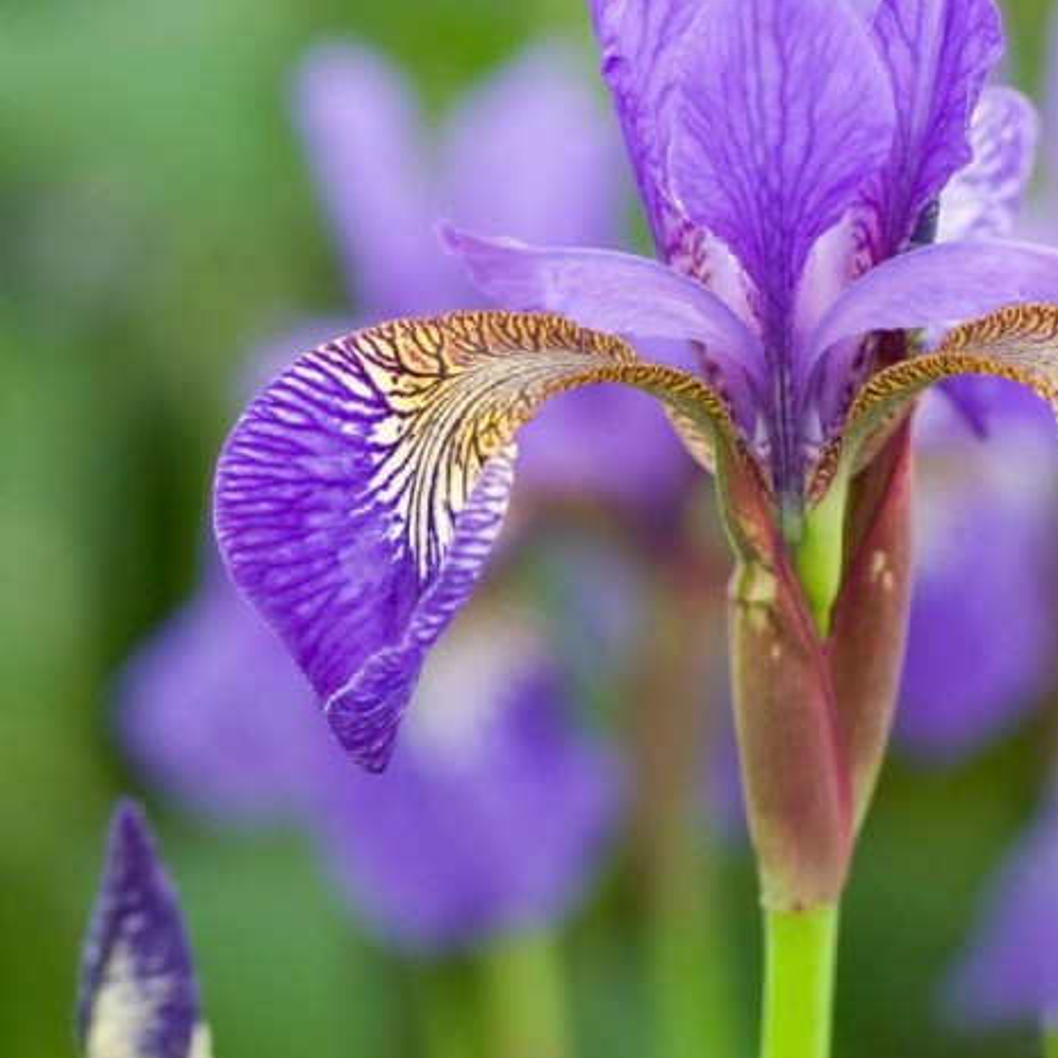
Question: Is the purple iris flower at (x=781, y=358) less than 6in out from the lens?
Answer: nope

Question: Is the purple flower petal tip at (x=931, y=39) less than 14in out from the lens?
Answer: yep

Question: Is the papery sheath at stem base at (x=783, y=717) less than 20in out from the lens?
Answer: yep

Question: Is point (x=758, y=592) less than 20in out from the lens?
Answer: yep

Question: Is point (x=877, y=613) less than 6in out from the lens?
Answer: nope

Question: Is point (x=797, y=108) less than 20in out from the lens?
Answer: yep

